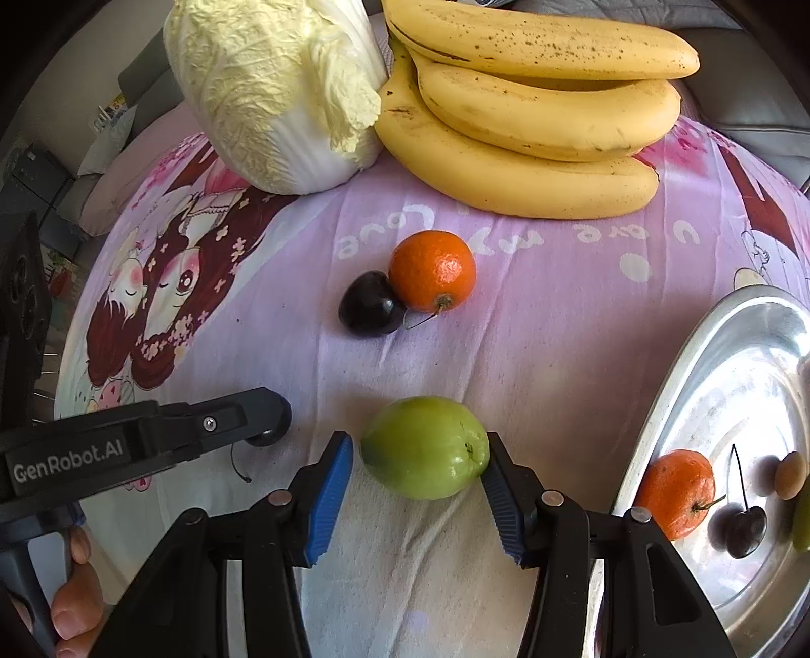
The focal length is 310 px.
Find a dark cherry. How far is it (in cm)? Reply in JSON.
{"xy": [369, 309], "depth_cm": 13.0}
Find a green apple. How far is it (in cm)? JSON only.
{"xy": [426, 448], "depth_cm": 9.3}
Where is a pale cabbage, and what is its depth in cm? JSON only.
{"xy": [285, 129], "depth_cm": 11.0}
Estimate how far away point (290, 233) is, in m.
0.177
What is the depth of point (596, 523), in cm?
6.7
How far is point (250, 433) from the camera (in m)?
0.112
